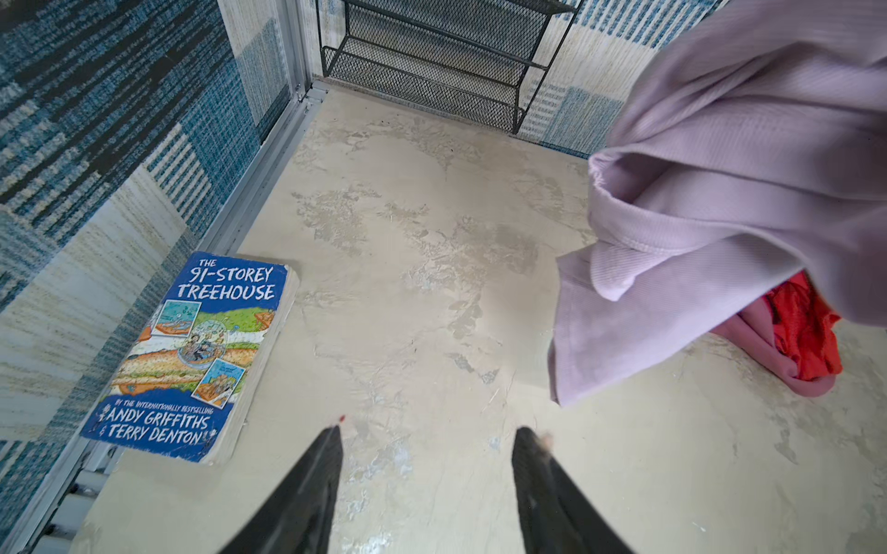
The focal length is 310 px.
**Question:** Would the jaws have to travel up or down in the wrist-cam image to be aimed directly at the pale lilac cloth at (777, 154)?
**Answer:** Up.

